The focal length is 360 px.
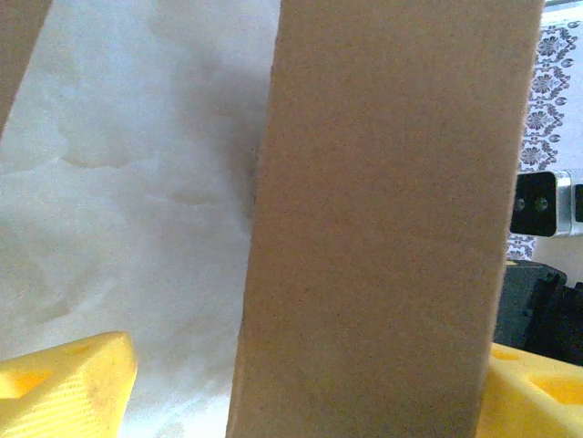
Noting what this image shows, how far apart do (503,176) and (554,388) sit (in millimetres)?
45

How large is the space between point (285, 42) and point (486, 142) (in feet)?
0.14

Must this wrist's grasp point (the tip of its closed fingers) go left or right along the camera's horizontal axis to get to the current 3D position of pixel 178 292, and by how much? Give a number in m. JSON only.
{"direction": "left", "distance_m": 0.042}

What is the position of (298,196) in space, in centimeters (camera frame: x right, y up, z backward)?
(0.3, 0.5, -7.0)

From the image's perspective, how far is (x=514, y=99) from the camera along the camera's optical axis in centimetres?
6.2

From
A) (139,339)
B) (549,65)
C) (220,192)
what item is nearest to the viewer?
(139,339)

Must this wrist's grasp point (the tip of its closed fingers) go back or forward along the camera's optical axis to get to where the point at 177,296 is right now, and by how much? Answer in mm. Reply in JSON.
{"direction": "forward", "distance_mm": 43}

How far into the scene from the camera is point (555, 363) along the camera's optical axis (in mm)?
75

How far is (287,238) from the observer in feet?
0.23

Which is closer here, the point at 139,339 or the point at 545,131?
the point at 139,339

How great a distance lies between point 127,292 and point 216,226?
43 millimetres

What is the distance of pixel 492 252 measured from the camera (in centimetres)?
6.5

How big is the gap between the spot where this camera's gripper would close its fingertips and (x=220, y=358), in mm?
79

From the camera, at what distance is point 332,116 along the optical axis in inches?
2.67

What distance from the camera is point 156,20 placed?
115 mm

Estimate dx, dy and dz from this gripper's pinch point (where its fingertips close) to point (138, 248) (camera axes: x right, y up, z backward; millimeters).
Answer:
(-51, 25, -28)

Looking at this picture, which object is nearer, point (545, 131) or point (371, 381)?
point (371, 381)

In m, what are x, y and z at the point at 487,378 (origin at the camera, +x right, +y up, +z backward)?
(0.042, -0.032, -0.073)

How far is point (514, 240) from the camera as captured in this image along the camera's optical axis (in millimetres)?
621

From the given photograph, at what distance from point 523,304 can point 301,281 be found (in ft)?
0.61

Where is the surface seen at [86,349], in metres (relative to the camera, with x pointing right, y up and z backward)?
(-0.045, -0.029, -0.080)

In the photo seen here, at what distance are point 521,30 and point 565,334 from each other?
197 mm

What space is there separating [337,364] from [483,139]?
51mm

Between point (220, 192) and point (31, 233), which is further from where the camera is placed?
point (220, 192)

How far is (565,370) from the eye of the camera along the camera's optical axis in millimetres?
72

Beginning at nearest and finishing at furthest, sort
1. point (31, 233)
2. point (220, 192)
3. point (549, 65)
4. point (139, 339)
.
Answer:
point (31, 233)
point (139, 339)
point (220, 192)
point (549, 65)

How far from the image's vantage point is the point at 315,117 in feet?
0.22
